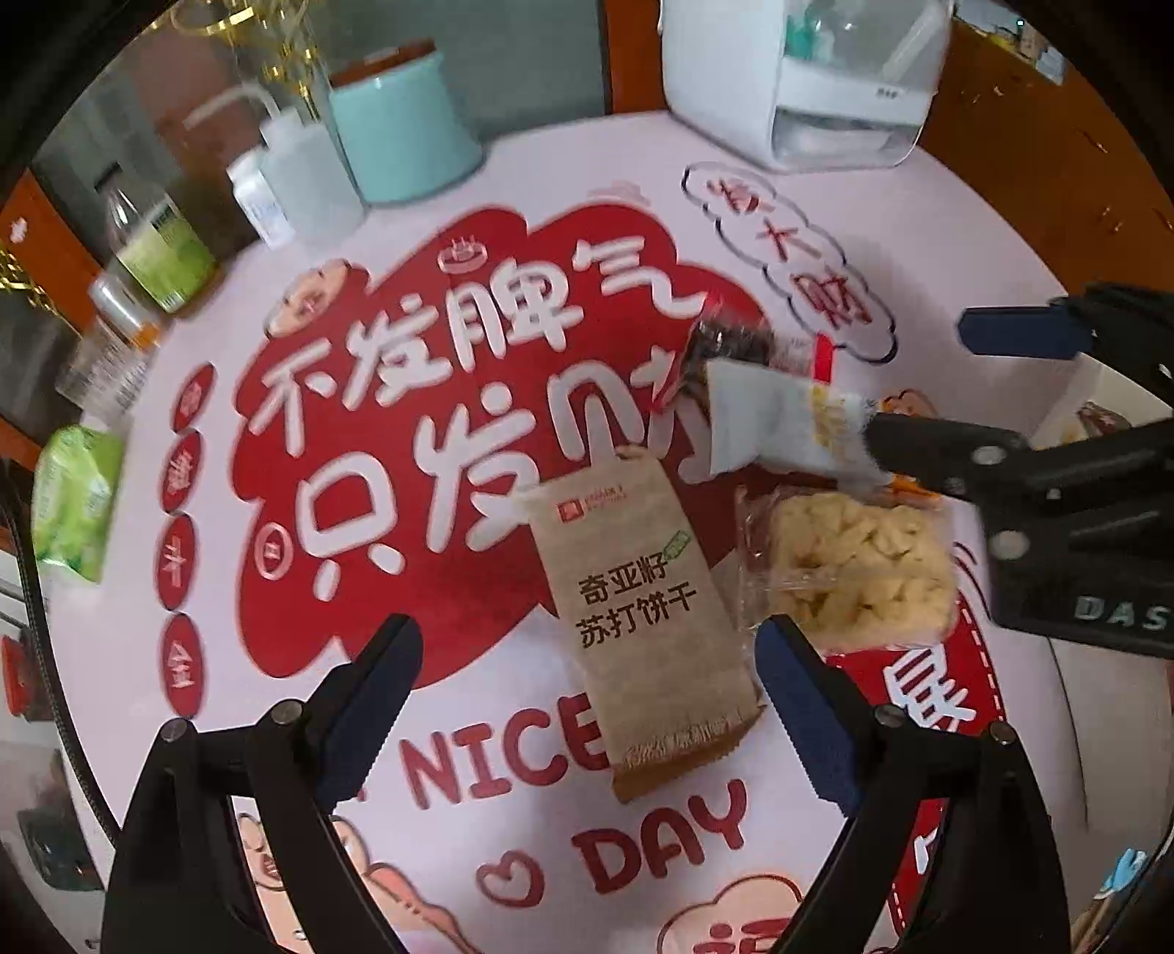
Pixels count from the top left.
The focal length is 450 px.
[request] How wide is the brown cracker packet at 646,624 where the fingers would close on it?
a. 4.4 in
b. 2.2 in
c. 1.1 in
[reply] b.
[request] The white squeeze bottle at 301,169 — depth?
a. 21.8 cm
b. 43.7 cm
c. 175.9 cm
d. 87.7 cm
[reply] a.
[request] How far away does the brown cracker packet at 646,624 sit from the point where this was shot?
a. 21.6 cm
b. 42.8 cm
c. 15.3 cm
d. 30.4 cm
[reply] c.
